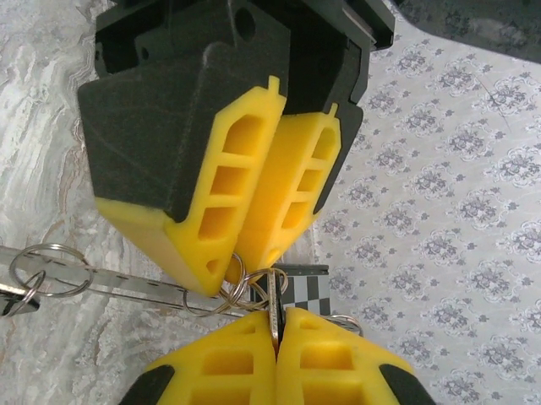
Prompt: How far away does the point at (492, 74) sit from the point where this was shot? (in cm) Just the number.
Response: 54.3

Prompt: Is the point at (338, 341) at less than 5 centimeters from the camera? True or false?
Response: False

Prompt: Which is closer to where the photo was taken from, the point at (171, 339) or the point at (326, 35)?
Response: point at (326, 35)

